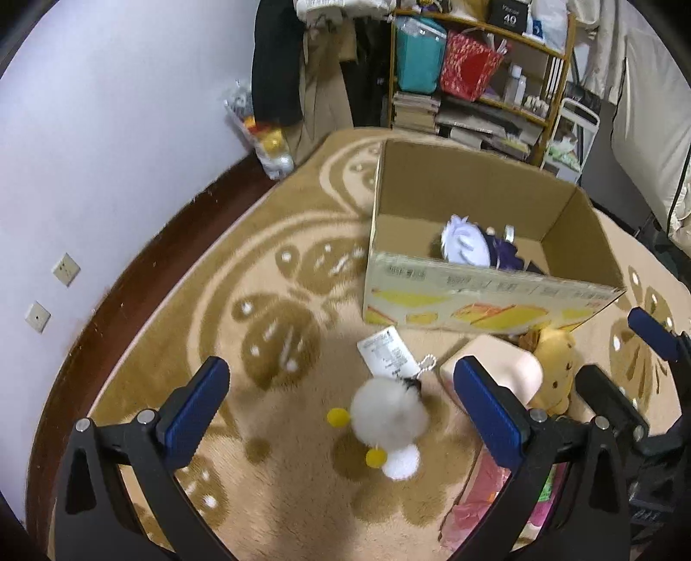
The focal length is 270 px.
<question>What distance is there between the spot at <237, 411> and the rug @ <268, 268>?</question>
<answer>16.2 cm</answer>
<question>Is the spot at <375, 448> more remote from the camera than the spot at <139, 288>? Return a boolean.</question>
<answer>false</answer>
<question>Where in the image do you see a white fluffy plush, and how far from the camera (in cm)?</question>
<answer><389, 417>, 16.6 cm</answer>
